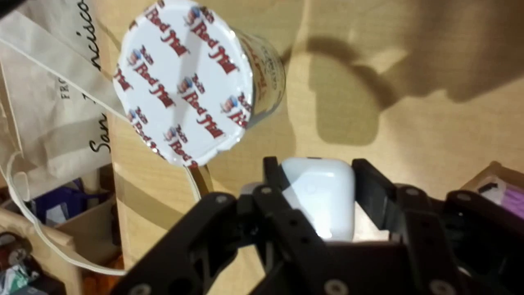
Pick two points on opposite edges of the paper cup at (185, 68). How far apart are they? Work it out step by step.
True span ≈ 9.0 cm
Endpoints: (139, 16), (243, 134)
Span in the image = √((243 − 139)² + (134 − 16)²) = 157 px
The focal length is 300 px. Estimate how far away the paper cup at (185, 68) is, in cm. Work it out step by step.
Depth = focal length × true span / span in the image = 300 × 9.0 / 157 = 17.2 cm
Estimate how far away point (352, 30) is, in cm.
20.6
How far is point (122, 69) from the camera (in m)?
0.187
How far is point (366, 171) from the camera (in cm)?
15.1
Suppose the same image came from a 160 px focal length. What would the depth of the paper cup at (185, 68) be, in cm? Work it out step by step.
Depth = focal length × true span / span in the image = 160 × 9.0 / 157 = 9.2 cm
